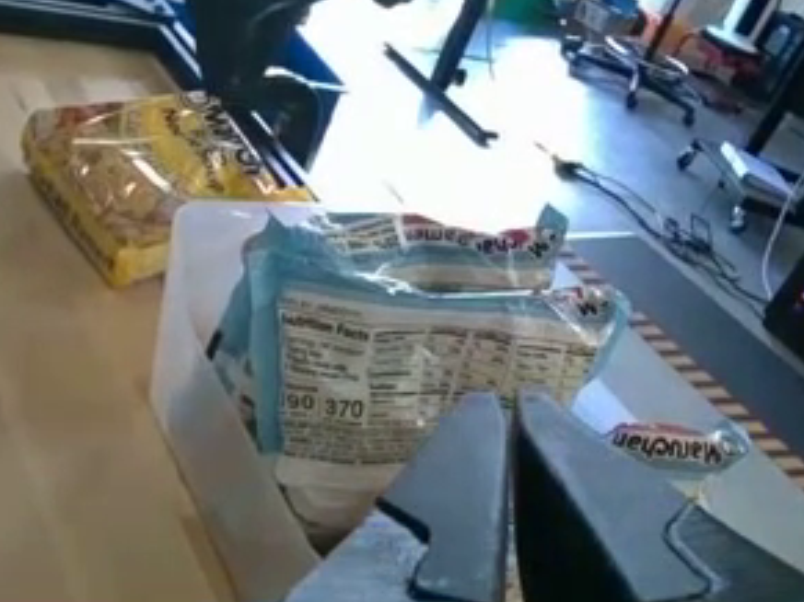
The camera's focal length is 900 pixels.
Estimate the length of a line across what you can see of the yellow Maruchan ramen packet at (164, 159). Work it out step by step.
Actual size: about 10.6 cm
Opposite edges: (56, 212), (232, 126)
Size in the image = sqrt((232 - 56)^2 + (212 - 126)^2) = 196 px
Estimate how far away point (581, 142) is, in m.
3.580
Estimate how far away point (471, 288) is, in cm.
30.8
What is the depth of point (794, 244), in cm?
336.7
